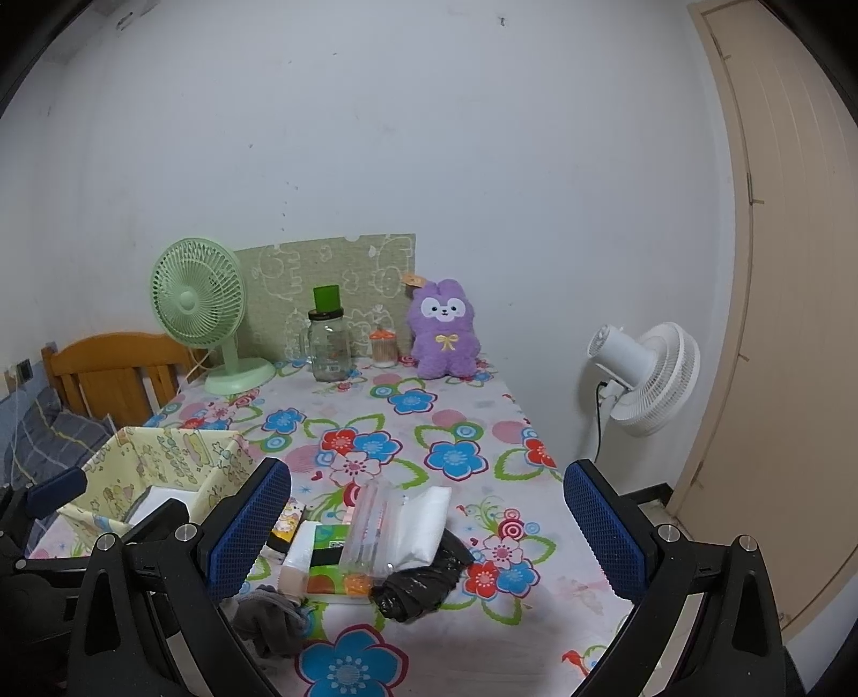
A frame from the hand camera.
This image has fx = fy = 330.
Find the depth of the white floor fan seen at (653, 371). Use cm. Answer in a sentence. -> Measured from the camera, the white floor fan seen at (653, 371) is 61.3 centimetres away.
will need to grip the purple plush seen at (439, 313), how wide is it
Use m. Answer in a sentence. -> The span of the purple plush seen at (439, 313) from edge to edge is 0.120 metres.
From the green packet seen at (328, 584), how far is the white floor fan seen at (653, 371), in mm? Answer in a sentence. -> Measured in 3D, the distance from the green packet seen at (328, 584) to the white floor fan seen at (653, 371) is 728 millimetres.
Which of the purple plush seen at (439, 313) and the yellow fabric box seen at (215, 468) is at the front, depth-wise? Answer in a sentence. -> Of the two, the purple plush seen at (439, 313) and the yellow fabric box seen at (215, 468), the one nearest the camera is the yellow fabric box.
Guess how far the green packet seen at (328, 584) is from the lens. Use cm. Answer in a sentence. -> From the viewpoint of this photo, the green packet seen at (328, 584) is 21.2 centimetres away.
